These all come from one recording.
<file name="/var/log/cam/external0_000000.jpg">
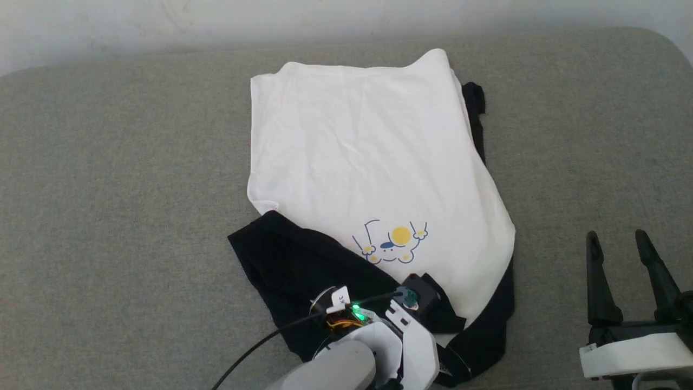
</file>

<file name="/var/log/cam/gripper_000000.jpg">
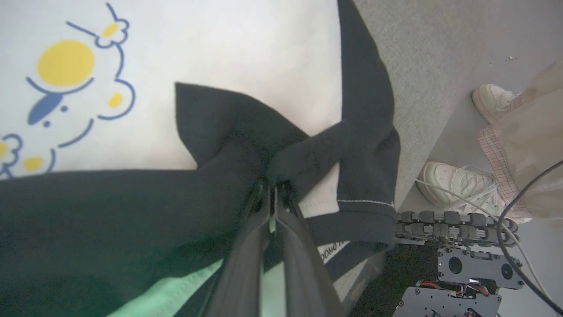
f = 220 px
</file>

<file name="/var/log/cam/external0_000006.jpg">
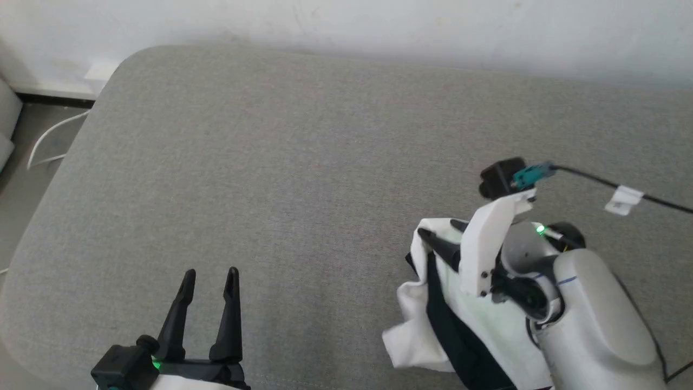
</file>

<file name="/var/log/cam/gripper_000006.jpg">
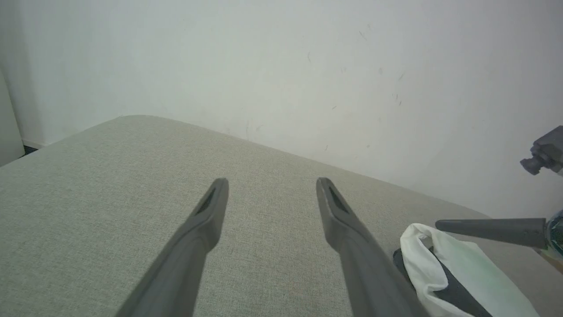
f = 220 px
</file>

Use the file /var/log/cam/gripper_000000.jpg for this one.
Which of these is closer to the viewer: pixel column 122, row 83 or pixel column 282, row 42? Pretty sure it's pixel column 122, row 83.
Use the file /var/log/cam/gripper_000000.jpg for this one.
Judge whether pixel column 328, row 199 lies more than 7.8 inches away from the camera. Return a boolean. false
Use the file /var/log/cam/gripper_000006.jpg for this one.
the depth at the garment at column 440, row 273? Estimated at 9.0 inches.
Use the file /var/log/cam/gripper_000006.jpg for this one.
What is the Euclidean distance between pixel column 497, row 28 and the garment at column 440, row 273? I'd say 26.3 inches.
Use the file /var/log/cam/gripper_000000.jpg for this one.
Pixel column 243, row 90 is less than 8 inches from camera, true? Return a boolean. true
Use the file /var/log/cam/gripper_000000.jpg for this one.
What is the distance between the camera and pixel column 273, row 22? Its depth is about 5.0 inches.
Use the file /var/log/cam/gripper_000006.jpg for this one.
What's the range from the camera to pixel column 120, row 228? Estimated at 9.2 inches.
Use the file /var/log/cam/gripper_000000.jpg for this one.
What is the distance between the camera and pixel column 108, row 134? About 3.8 inches from the camera.
